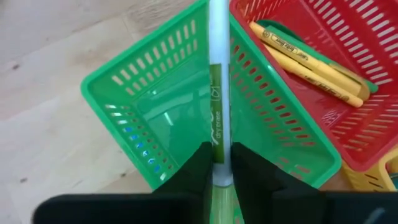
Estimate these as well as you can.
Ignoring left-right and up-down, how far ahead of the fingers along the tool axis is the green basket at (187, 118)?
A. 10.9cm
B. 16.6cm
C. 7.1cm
C
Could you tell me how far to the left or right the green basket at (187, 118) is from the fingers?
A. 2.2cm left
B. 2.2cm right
A
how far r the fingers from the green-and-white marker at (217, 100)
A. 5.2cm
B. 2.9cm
B
